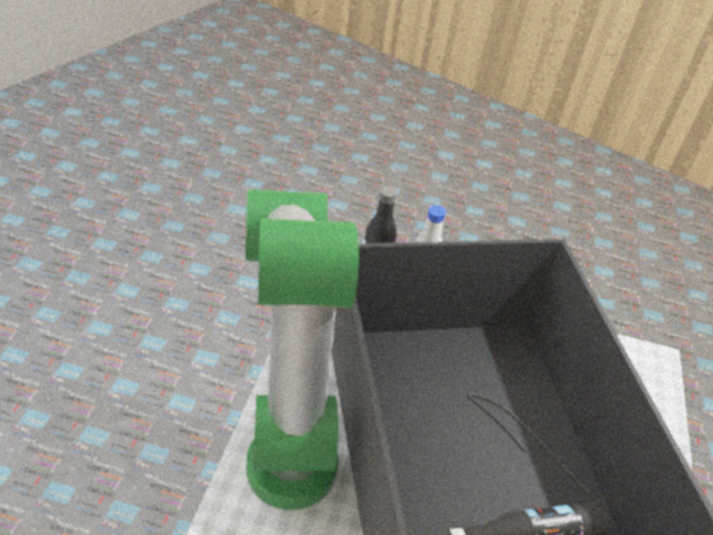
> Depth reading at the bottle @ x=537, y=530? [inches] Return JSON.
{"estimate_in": 39.5}
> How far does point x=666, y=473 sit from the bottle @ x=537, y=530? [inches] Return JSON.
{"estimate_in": 7.7}
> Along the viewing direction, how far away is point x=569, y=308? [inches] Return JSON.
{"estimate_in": 47.6}
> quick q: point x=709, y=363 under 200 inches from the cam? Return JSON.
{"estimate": true}
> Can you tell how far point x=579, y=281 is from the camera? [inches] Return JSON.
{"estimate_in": 46.1}
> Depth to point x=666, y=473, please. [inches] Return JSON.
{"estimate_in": 37.6}
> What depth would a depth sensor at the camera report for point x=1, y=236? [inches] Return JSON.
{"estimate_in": 99.6}
